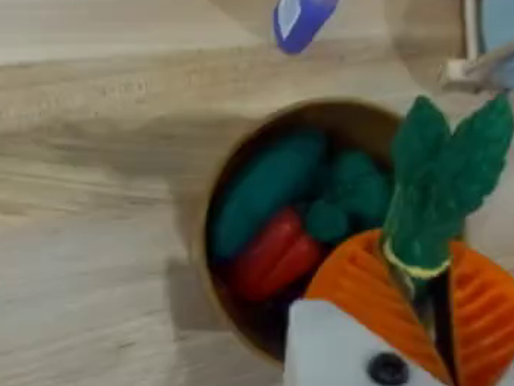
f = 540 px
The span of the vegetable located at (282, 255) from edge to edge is 3.2 centimetres.
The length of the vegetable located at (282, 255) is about 5.1 centimetres.
